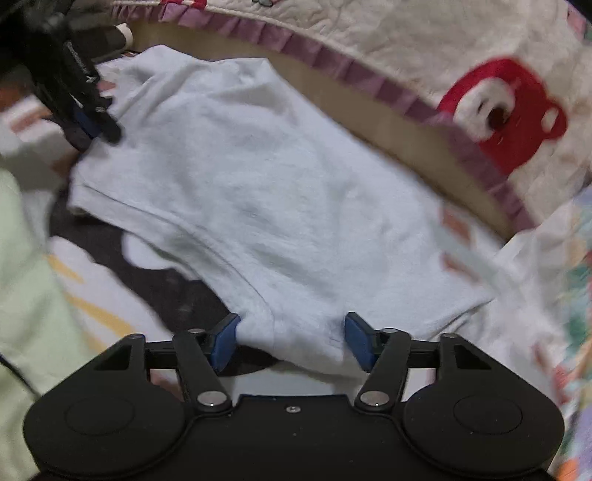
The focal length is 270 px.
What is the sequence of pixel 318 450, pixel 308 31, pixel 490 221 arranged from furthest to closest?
pixel 490 221 → pixel 308 31 → pixel 318 450

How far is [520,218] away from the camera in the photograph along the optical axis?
1.200ft

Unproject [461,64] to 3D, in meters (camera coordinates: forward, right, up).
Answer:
(0.277, 0.248, 0.280)

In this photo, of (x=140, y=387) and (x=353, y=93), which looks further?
(x=353, y=93)

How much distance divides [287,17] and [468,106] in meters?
0.316

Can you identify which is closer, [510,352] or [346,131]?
[510,352]

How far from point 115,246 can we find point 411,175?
1.381ft

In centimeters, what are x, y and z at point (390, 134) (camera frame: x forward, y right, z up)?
(40.5, 16.2, 19.9)

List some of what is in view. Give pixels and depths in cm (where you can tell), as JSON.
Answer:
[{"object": "pale blue garment", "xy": [259, 207]}, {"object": "patterned bedding", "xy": [111, 281], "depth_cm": 15.6}]

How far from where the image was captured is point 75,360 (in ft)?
0.376

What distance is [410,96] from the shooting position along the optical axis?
34.6cm

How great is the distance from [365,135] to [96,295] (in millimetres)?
440

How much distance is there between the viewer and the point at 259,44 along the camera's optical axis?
38.2 cm

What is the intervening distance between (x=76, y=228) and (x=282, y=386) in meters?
0.193

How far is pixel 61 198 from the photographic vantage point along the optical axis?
179mm

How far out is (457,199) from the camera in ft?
1.370

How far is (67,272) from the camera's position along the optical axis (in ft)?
0.478

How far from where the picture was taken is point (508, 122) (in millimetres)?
278
